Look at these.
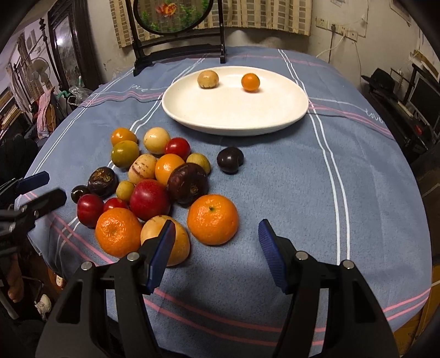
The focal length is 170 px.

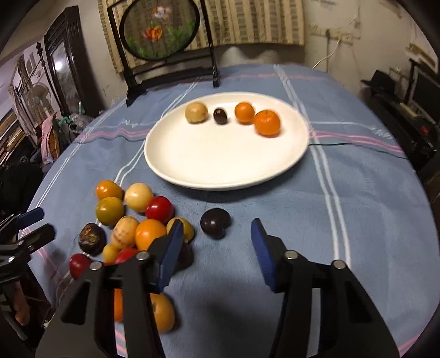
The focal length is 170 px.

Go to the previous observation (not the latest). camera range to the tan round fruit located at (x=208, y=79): 302 mm
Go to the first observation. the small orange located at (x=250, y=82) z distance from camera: 283 mm
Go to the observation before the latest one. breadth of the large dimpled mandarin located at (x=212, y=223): 44 mm
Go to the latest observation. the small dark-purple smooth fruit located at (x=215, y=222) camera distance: 159 mm
